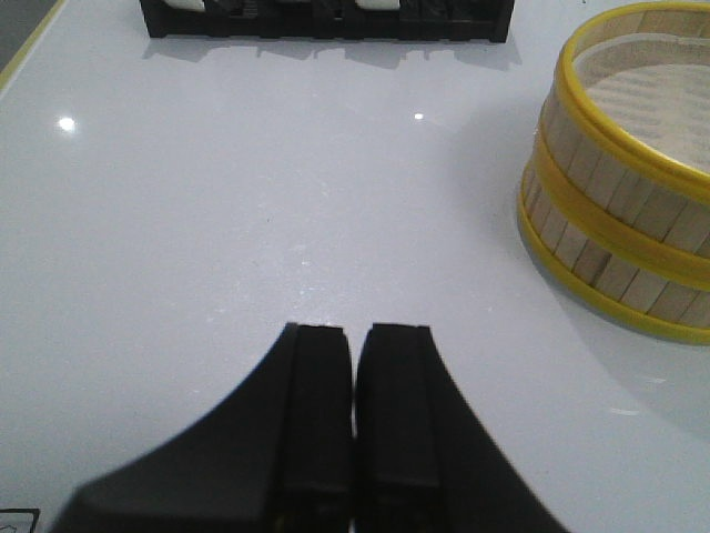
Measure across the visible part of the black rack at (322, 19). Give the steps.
True size: about 40.0 cm
Edges: (145, 21), (509, 21)
Apparent size = 509 - 145 = 364 px
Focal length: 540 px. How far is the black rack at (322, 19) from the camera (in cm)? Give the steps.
Distance from the camera = focal length * true size / apparent size = 540 * 40.0 / 364 = 59.3 cm
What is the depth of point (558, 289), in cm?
39.3
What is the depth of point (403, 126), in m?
0.518
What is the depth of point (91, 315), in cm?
37.1
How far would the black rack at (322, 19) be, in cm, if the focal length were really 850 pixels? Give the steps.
Distance from the camera = focal length * true size / apparent size = 850 * 40.0 / 364 = 93.4 cm
